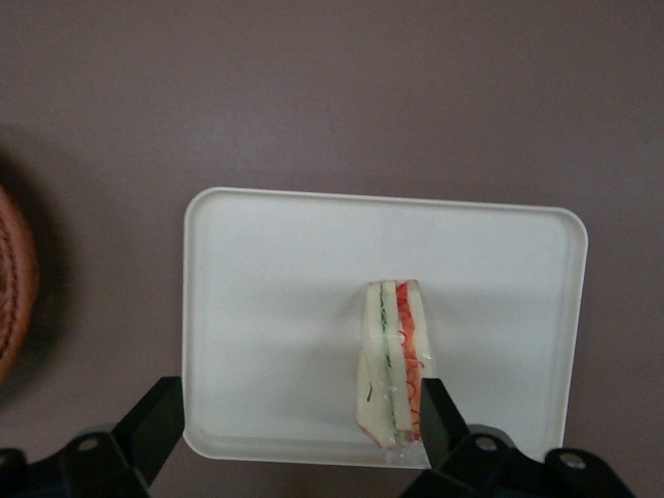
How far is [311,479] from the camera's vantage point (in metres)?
0.41

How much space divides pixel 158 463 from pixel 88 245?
0.32 metres

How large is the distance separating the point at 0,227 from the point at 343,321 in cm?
30.3

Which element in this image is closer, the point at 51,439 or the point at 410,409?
the point at 410,409

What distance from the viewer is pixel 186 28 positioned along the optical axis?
1.192ft

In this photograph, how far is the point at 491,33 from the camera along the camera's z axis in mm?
366

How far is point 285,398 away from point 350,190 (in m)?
0.21

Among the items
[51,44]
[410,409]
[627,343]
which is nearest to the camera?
[410,409]

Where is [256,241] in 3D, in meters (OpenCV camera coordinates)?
(-0.074, -0.013, 0.382)

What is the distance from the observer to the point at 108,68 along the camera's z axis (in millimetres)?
366

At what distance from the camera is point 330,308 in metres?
0.39

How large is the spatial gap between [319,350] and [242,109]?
0.24 m

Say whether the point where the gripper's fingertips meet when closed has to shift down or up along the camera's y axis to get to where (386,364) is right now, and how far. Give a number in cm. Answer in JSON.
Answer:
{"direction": "down", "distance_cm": 4.1}

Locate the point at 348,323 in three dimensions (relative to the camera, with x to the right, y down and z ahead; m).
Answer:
(0.013, 0.067, 0.392)

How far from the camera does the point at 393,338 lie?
349 mm

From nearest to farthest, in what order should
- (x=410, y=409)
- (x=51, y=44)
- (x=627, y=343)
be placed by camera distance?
(x=410, y=409) < (x=51, y=44) < (x=627, y=343)

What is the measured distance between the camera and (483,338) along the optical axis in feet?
1.29

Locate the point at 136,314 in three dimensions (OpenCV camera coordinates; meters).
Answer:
(-0.193, 0.059, 0.389)

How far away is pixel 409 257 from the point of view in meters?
0.39

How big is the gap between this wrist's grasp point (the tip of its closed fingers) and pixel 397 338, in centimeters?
19.8

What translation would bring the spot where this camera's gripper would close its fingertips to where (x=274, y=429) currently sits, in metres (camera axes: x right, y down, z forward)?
(-0.048, 0.122, 0.237)

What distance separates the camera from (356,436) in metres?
0.40

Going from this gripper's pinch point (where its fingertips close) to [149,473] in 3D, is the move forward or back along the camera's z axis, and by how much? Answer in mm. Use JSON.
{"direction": "back", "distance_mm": 44}

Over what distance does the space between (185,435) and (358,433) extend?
0.17 metres

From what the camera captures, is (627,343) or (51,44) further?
(627,343)

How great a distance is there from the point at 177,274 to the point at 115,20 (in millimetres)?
237

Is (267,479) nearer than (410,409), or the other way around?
(410,409)
